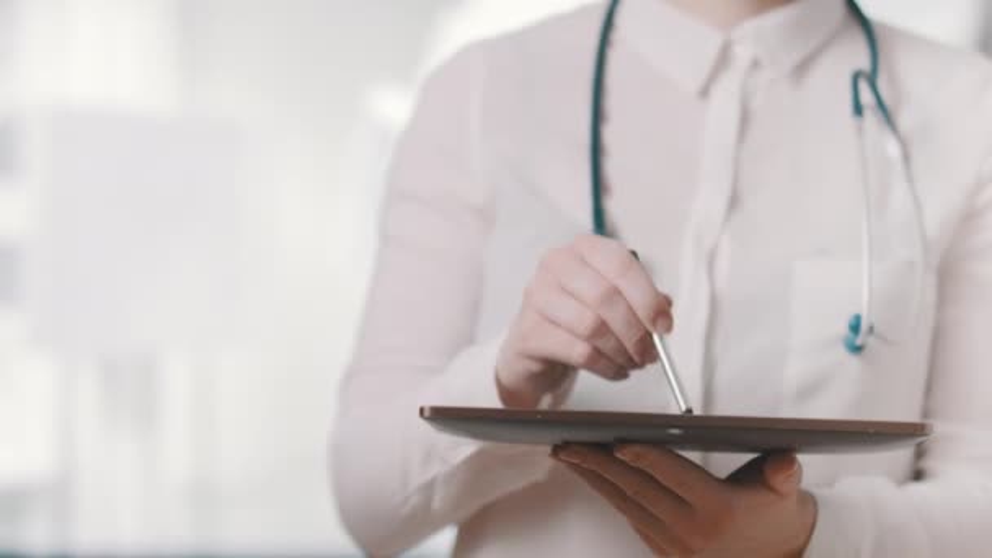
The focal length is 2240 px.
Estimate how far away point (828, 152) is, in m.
1.392
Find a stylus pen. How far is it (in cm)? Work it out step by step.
Location: (669, 366)
Opposite edges: (630, 252), (686, 413)
Span in pixels = sqrt((686 - 630)**2 + (413 - 252)**2) = 170 px
Real span ~ 9.0 cm
Depth = focal length * real span / span in pixels = 2240 * 9.0 / 170 = 118.6 cm
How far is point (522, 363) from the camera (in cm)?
122.9
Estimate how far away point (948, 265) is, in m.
1.374
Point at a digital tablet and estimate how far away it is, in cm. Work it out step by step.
Location: (676, 431)
Opposite edges: (421, 416), (925, 436)
Span in pixels = sqrt((925 - 421)**2 + (436 - 416)**2) = 504 px
Real span ~ 23.8 cm
Depth = focal length * real span / span in pixels = 2240 * 23.8 / 504 = 105.8 cm
